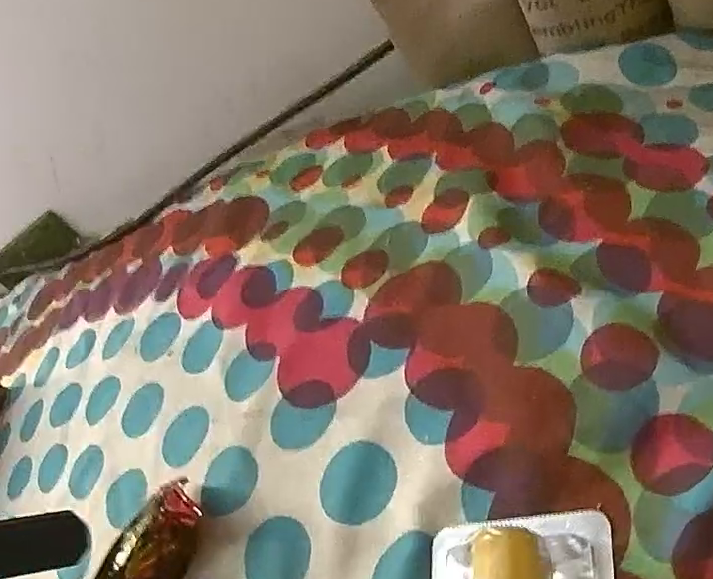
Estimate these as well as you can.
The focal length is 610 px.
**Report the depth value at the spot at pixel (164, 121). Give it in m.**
0.325 metres

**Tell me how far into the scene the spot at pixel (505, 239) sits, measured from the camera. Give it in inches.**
7.4 inches

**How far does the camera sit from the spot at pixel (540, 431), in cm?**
14.2 centimetres

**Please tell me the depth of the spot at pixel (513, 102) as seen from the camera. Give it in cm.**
23.5 centimetres

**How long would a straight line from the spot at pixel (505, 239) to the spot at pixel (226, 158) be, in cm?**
17.9 centimetres

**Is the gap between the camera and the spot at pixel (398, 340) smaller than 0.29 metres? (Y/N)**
Y

